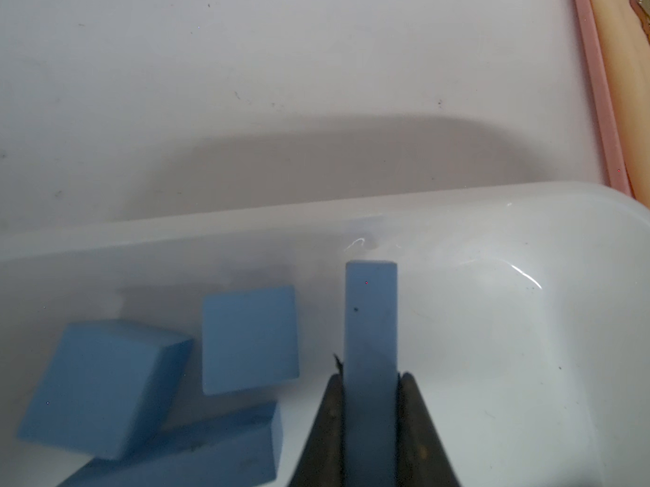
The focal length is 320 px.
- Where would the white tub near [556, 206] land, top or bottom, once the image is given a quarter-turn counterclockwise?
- top
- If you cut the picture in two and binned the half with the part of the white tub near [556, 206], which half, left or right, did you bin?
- right
